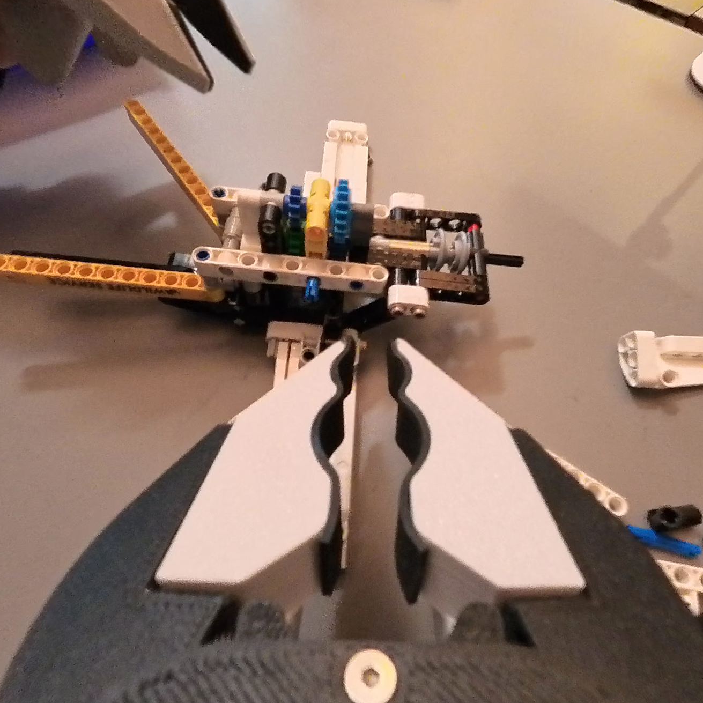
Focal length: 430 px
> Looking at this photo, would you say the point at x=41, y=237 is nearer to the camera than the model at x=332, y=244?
No.
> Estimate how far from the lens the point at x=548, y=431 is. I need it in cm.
16.8
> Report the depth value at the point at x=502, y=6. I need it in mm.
339
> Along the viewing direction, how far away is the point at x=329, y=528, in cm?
7.0
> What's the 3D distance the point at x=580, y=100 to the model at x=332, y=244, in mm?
221
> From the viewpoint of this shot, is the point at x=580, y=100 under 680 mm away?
Yes.
